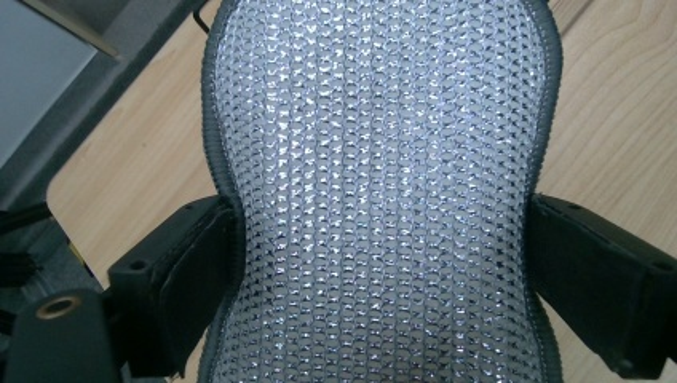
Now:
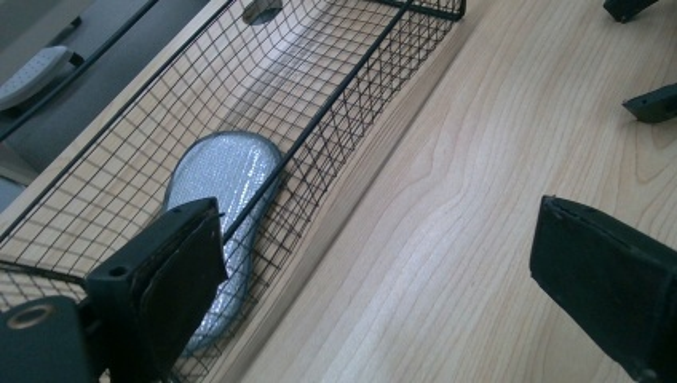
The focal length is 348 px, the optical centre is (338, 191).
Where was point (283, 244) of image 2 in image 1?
hidden
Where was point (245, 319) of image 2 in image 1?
hidden
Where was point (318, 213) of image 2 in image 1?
hidden
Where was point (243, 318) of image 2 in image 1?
hidden
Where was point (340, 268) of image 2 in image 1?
hidden
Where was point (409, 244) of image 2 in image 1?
[606, 86]
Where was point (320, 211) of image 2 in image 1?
hidden
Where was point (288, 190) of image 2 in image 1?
hidden
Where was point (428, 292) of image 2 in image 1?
[622, 128]
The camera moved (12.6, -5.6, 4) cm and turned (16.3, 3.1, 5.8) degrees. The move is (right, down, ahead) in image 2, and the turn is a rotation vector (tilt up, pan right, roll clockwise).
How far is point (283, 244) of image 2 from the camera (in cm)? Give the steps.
Same point in image 1: hidden, so can't triangulate
Depth by eye ~ 25.4 cm
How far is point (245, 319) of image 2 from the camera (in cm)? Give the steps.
Same point in image 1: hidden, so can't triangulate
Depth by eye ~ 23.7 cm
